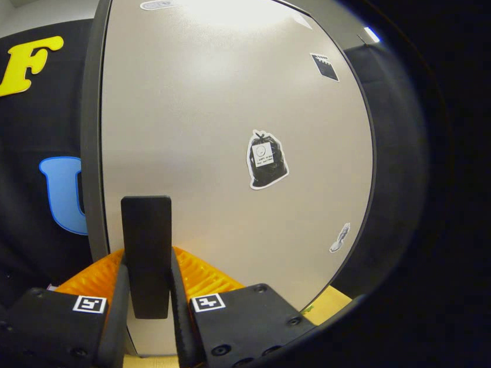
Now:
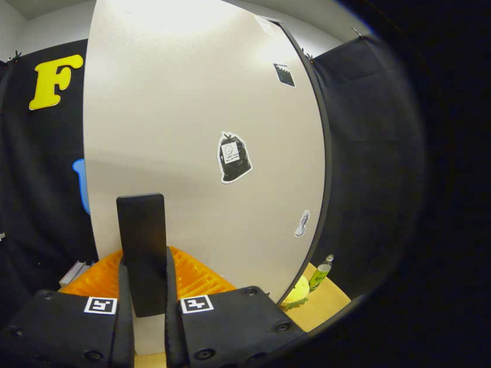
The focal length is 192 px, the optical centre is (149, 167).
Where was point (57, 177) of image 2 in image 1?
[20, 178]
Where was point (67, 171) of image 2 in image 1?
[32, 171]
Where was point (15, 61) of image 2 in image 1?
out of view
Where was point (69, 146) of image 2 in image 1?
[38, 140]
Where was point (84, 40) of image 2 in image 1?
[70, 22]
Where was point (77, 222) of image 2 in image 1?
[47, 231]
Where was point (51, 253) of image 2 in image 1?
[19, 266]
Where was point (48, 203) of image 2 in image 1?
[11, 208]
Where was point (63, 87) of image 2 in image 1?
[35, 70]
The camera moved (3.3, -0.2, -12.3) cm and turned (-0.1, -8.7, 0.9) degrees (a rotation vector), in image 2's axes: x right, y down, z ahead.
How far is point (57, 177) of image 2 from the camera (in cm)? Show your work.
In image 1: (20, 178)
Lens distortion: too large to triangulate
Depth: about 72.8 cm
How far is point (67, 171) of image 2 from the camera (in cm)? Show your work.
In image 1: (32, 171)
Lens distortion: too large to triangulate
Depth: about 73.1 cm
